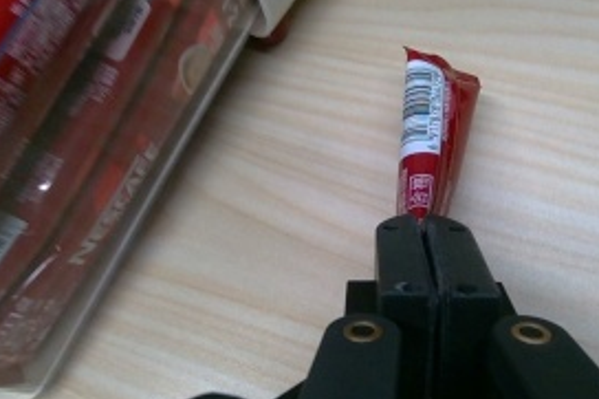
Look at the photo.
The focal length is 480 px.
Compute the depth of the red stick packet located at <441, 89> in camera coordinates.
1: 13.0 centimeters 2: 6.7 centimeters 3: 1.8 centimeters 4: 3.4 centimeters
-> 1: 13.0 centimeters
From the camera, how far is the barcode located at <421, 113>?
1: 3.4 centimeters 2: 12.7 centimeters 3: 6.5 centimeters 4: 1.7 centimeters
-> 2: 12.7 centimeters
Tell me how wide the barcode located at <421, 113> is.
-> 1.1 centimeters
